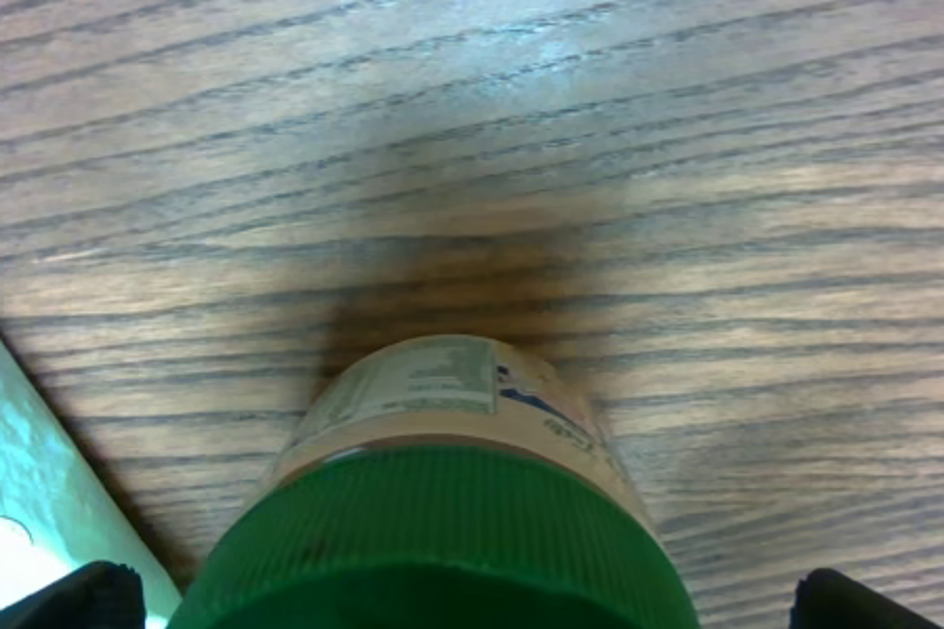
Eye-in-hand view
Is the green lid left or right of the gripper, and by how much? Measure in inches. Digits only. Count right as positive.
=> -0.1
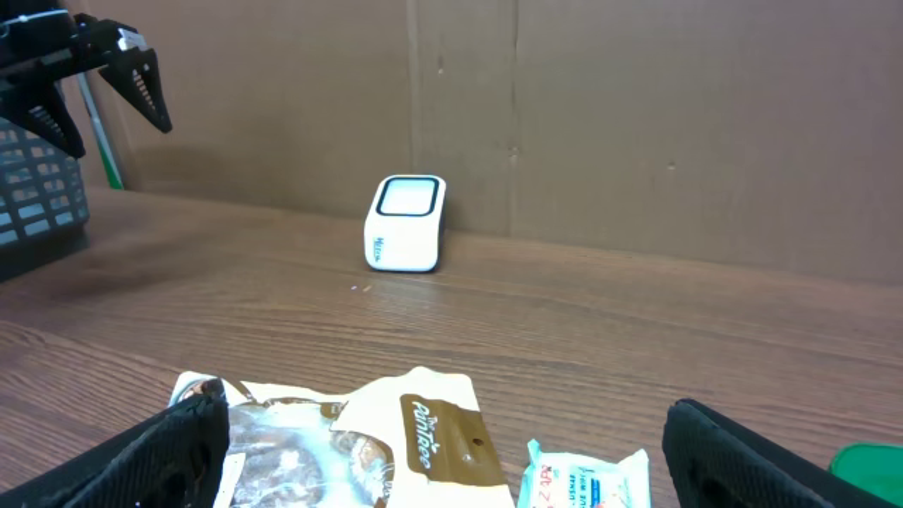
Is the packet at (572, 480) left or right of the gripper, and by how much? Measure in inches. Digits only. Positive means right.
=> +2.8
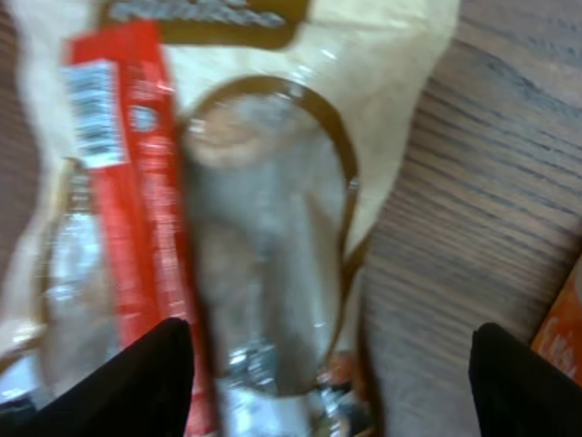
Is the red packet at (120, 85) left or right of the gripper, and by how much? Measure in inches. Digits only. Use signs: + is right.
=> -2.6
